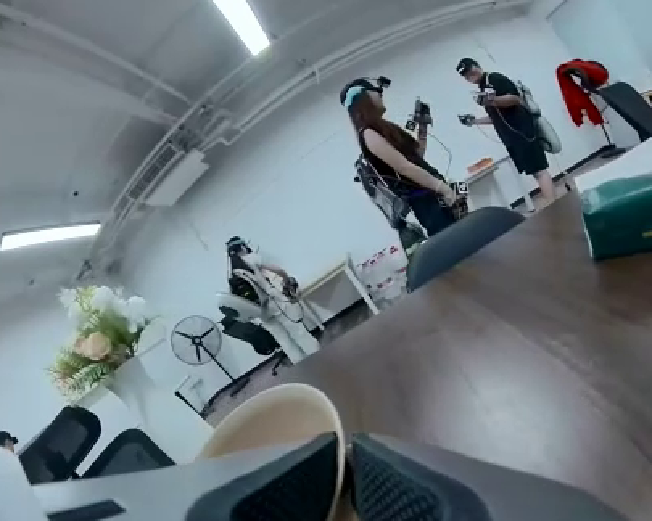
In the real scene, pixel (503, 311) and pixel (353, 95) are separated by 1.34 m, point to point.
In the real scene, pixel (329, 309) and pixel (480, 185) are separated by 2.63 m, point to point.
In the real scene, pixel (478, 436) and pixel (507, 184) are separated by 3.63 m, point to point.
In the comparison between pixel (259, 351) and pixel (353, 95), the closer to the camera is pixel (353, 95).
